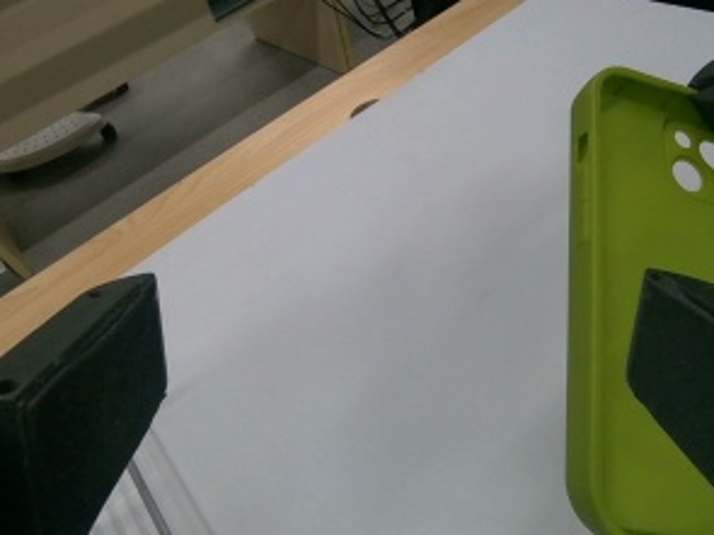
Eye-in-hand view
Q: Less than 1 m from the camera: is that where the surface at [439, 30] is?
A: Yes
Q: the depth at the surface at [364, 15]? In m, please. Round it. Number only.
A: 1.75
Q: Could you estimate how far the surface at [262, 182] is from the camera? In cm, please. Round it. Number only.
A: 44
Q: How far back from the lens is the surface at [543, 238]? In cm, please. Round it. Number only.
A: 34
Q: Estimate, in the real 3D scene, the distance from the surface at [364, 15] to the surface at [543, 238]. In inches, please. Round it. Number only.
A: 65
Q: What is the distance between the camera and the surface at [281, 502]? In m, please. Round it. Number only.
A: 0.26
